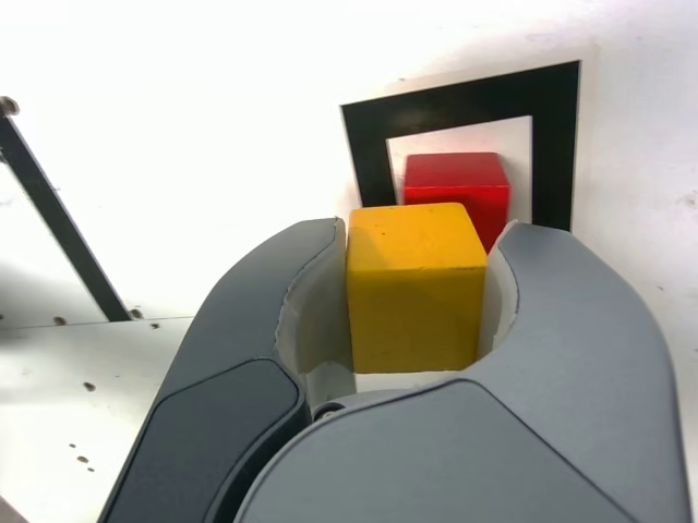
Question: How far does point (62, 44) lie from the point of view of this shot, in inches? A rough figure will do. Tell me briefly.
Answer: It's roughly 8 inches from the lens.

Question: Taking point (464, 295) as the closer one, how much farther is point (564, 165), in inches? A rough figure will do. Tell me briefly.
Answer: Approximately 3 inches.

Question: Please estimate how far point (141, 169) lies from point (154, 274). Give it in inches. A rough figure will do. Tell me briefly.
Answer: The distance is about 3 inches.

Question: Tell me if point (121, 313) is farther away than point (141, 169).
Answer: yes

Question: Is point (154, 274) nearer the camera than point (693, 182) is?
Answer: no

